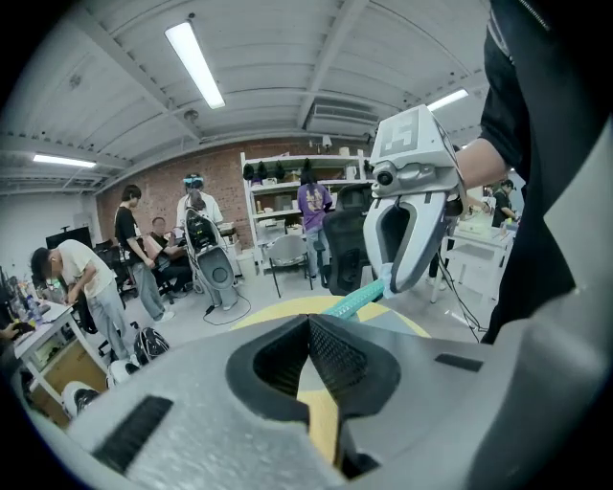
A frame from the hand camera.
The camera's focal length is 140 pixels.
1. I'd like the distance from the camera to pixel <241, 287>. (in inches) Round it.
82in
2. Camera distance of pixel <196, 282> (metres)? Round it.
1.91m
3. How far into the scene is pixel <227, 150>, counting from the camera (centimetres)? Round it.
241cm
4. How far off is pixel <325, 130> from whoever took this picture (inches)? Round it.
101in
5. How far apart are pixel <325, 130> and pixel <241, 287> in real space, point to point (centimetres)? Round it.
339cm
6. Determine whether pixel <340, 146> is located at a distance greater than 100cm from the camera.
yes
